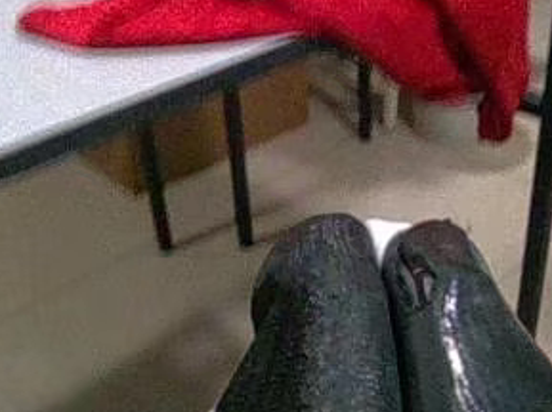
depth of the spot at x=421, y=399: 2.5 inches
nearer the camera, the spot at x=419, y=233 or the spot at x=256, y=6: the spot at x=419, y=233
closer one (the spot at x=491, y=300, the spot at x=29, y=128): the spot at x=491, y=300
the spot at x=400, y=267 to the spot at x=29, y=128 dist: 12.2 inches
